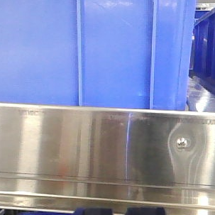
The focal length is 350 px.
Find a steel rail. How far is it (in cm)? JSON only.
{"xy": [121, 160], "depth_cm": 30.2}
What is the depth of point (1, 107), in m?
0.306
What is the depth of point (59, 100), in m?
0.319
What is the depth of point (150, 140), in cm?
29.6
